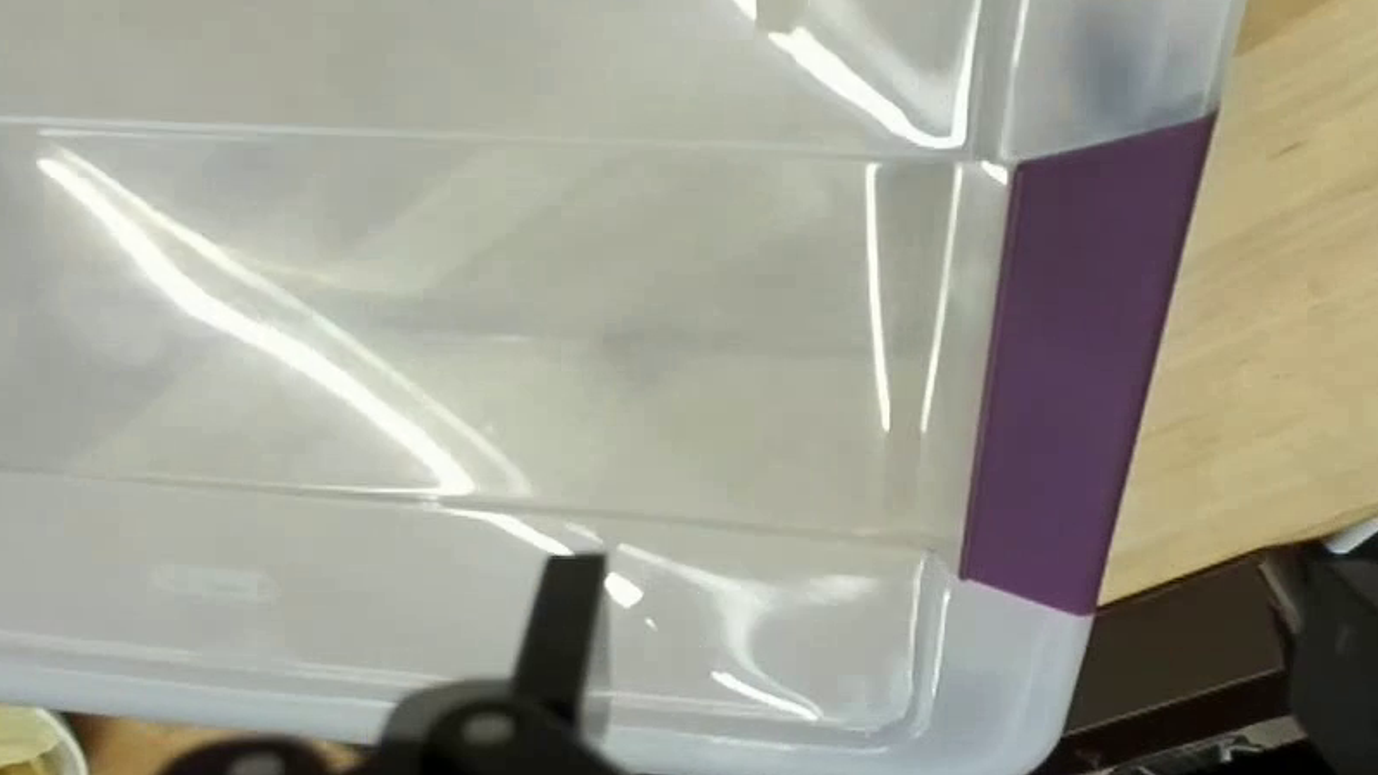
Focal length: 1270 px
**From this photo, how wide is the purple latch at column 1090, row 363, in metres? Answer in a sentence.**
The purple latch at column 1090, row 363 measures 0.030 metres across.

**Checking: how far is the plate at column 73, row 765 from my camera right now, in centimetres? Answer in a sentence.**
The plate at column 73, row 765 appears at a camera distance of 65.5 centimetres.

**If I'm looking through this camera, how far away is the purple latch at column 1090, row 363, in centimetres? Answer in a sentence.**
The depth of the purple latch at column 1090, row 363 is 23.2 centimetres.

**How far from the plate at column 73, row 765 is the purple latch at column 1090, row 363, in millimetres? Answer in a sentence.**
Taking depth into account, the purple latch at column 1090, row 363 and the plate at column 73, row 765 are 610 millimetres apart.

